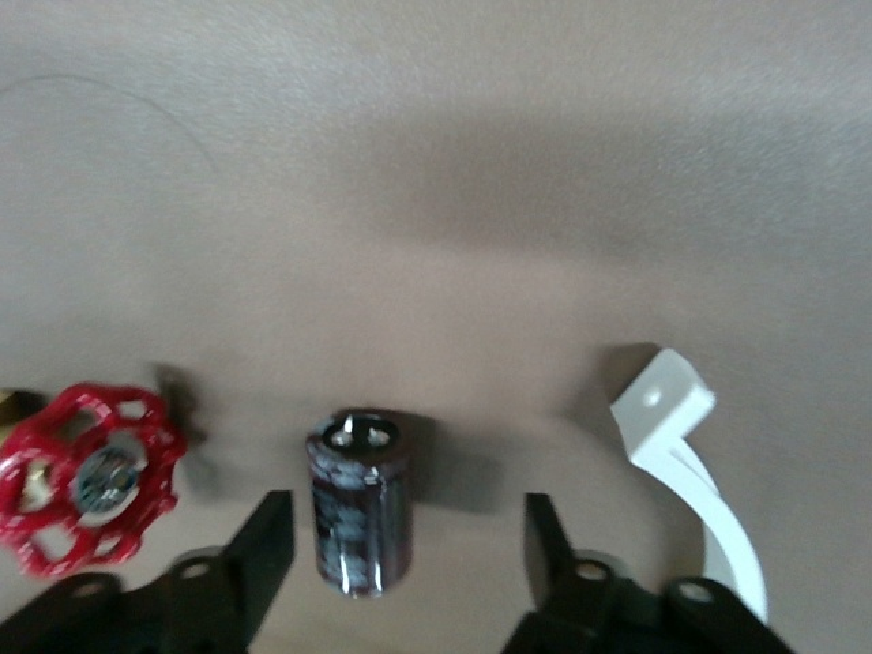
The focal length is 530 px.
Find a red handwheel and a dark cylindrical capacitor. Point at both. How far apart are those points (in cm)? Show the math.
Red handwheel: pixel (89, 477), depth ≈ 13.3 cm
Dark cylindrical capacitor: pixel (357, 503), depth ≈ 13.3 cm
Difference across the image ≈ 6.9 cm
Depth difference = 13.3 - 13.3 = 0.0 cm
Total distance = √(difference across the image² + depth difference²) = √(6.9² + 0.0²) = 6.9 cm
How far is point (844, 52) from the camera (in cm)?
12.1
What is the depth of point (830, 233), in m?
0.14
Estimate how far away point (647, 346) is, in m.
0.15
